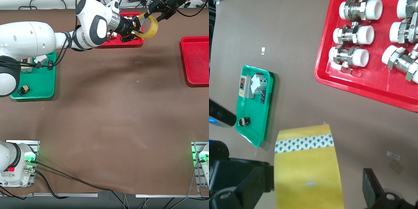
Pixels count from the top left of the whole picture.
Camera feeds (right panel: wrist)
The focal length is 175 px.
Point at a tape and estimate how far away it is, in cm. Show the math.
Pixel: (308, 181)
Endpoints: (273, 174), (339, 170)
Apparent size = √((339 - 273)² + (174 - 170)²) = 66 px
Actual size ≈ 5.8 cm
Depth = focal length × actual size / apparent size = 175 × 5.8 / 66 = 15.4 cm
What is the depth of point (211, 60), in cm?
119.8
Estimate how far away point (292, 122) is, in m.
0.631
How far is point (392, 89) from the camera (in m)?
0.395
